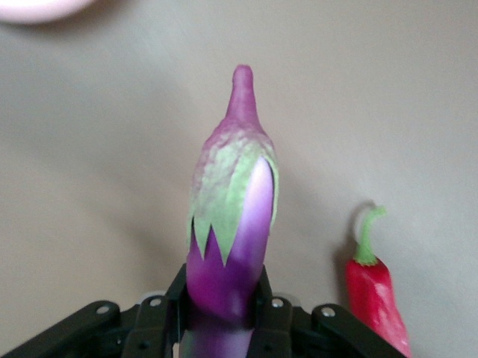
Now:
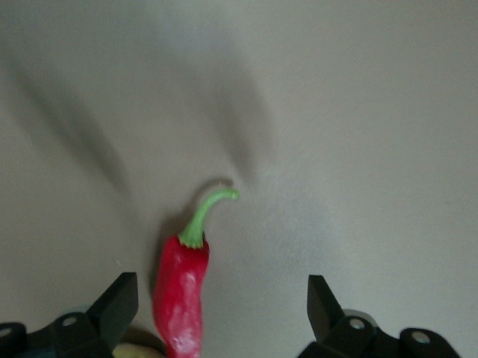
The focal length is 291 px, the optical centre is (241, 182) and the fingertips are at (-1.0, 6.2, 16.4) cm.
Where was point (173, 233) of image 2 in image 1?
[348, 258]
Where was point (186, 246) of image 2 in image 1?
[366, 265]
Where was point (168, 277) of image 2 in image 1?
[363, 292]
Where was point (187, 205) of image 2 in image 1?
[347, 234]
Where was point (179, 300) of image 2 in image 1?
[382, 308]
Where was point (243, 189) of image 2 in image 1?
[384, 203]
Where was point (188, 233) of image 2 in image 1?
[362, 254]
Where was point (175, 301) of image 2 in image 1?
[379, 310]
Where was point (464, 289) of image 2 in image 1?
out of view
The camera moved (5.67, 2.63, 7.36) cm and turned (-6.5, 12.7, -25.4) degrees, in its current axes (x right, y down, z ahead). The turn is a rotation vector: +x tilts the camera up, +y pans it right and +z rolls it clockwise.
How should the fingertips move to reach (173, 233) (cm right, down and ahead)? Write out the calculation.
In image 1: (348, 258)
Lens distortion: small
Without the rotation = (348, 258) rotated by (6.5, -12.7, 25.4) degrees = (247, 244)
Disparity in x = 247 - 173 = 74 px
Pixels from centre = 247 - 241 = 6 px
Depth = (focal length * move right - pixels from centre * move ahead) / disparity = (291 * 5.67 - 6 * 7.36) / 74 = (1649.97 - 44.16) / 74 = 1605.81 / 74 = 21.7 cm
Right of the camera = (x - centre x) * depth / focal length = (173 - 241) * 21.7 / 291 = -5.1 cm
Down from the camera = (y - centre y) * depth / focal length = (233 - 182) * 21.7 / 291 = 3.8 cm
From the fingertips = (right, down, depth) - fingertips = (-5.1, 3.8, 21.7) - (-1.0, 6.2, 16.4) = (-4.1, -2.4, 5.3) cm
If I closed now, would that point be between the fingertips? no
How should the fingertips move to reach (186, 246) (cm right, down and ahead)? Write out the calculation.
In image 1: (366, 265)
Lens distortion: small
Without the rotation = (366, 265) rotated by (6.5, -12.7, 25.4) degrees = (259, 256)
Disparity in x = 259 - 186 = 73 px
Pixels from centre = 259 - 241 = 18 px
Depth = (focal length * move right - pixels from centre * move ahead) / disparity = (291 * 5.67 - 18 * 7.36) / 73 = (1649.97 - 132.48) / 73 = 1517.49 / 73 = 20.8 cm
Right of the camera = (x - centre x) * depth / focal length = (186 - 241) * 20.8 / 291 = -3.9 cm
Down from the camera = (y - centre y) * depth / focal length = (246 - 182) * 20.8 / 291 = 4.6 cm
From the fingertips = (right, down, depth) - fingertips = (-3.9, 4.6, 20.8) - (-1.0, 6.2, 16.4) = (-2.9, -1.6, 4.4) cm
If I closed now, would that point be between the fingertips? no
